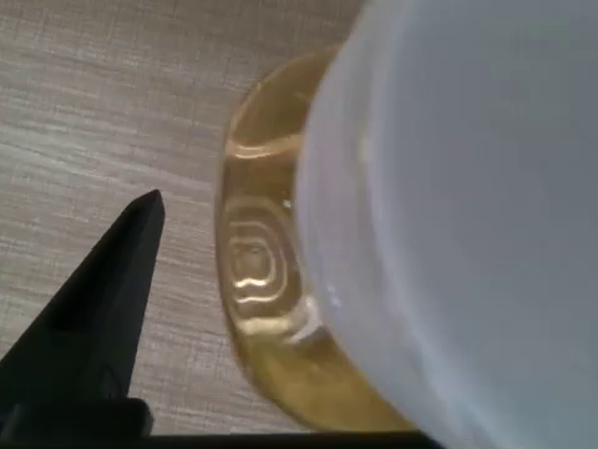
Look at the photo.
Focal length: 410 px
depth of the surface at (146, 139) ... 0.18 metres
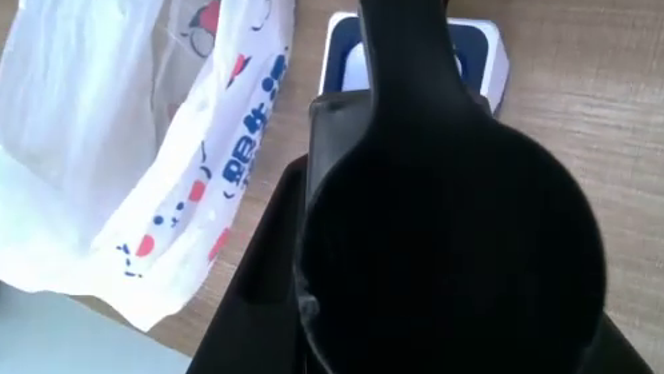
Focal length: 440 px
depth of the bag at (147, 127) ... 0.36 metres
